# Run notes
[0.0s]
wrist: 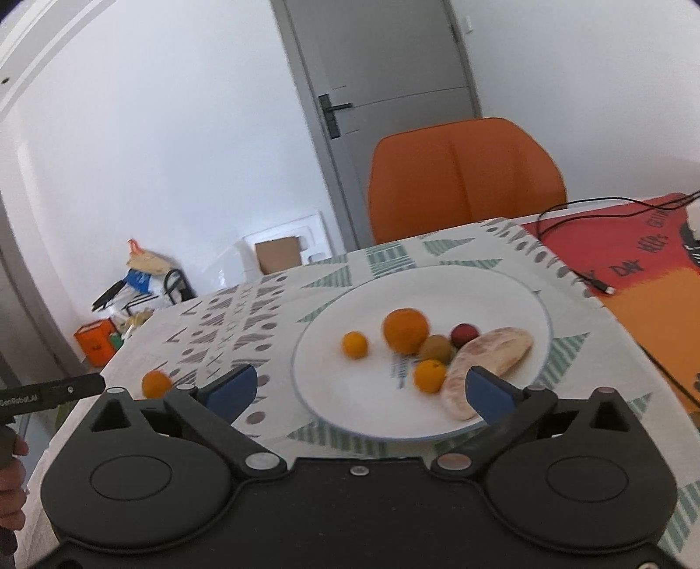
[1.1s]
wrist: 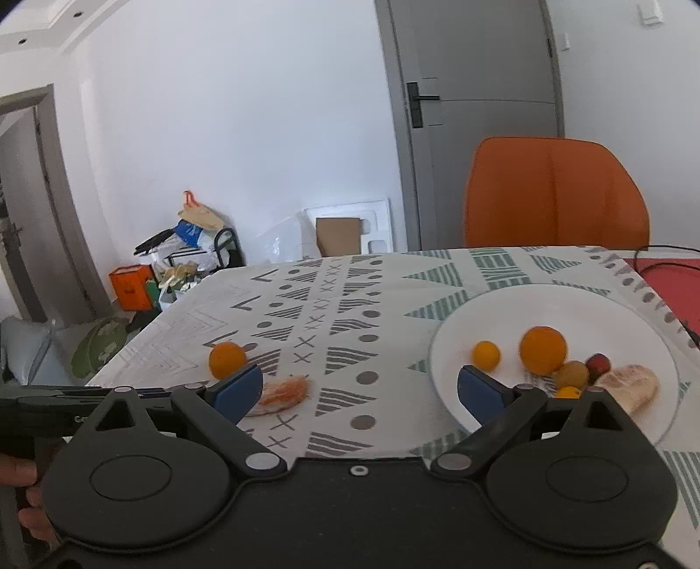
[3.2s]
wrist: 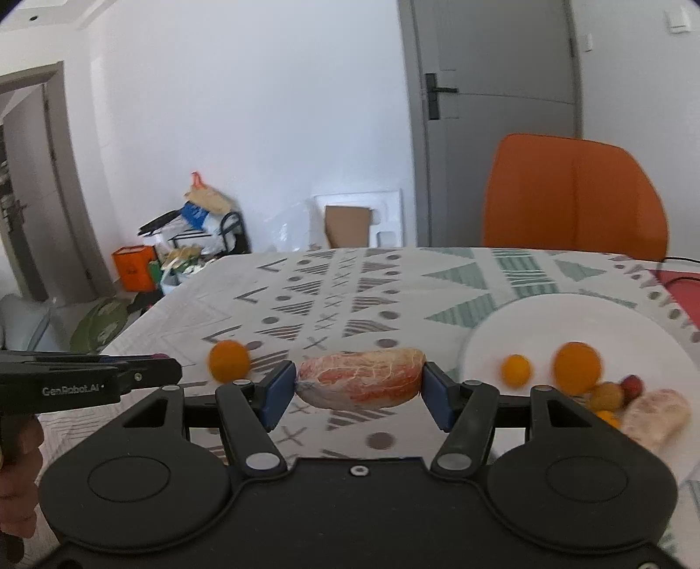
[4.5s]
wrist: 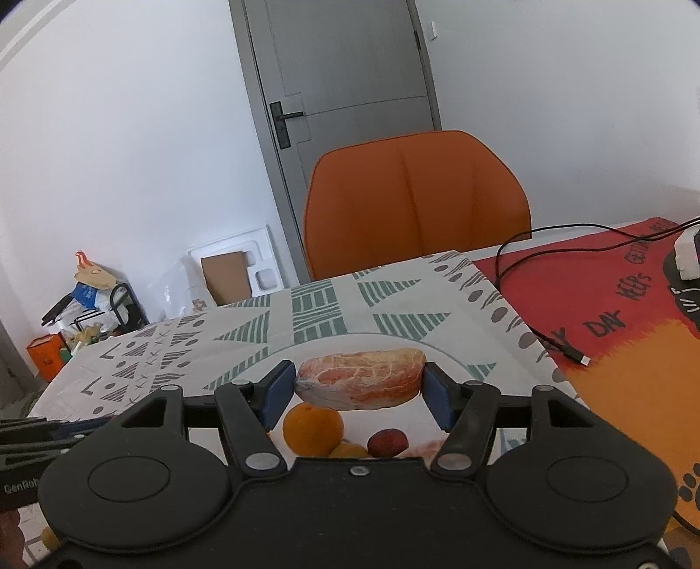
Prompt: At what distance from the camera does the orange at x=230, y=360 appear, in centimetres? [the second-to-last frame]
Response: 25.4 cm

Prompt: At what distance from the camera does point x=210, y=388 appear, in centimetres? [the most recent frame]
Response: 29.1 cm

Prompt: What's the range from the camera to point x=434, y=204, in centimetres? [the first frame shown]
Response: 71.3 cm

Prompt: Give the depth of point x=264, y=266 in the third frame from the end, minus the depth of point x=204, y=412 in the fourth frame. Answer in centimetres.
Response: 45.8 cm

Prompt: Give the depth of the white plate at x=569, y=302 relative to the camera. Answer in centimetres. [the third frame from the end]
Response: 26.7 cm

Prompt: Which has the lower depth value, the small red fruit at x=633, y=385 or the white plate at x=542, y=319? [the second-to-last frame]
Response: The small red fruit

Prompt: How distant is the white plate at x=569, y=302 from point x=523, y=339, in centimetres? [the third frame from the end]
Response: 7.9 cm

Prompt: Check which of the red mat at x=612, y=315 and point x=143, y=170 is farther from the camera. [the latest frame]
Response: Point x=143, y=170

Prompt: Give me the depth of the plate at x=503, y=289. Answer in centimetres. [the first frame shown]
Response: 27.4 cm

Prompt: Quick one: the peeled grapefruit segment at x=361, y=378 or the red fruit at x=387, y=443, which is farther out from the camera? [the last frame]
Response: The red fruit

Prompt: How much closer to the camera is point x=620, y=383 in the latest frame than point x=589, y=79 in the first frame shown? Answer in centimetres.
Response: 40.6 cm

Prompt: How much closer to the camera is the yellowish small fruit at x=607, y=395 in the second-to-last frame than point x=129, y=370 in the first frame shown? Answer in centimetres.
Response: 21.8 cm

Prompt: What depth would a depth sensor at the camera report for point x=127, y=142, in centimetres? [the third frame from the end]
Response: 165.4 cm

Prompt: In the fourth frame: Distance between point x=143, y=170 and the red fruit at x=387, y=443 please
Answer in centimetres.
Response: 177.0 cm

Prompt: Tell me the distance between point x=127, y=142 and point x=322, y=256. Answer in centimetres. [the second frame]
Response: 163.0 cm

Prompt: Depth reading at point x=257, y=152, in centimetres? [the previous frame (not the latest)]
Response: 162.8 cm

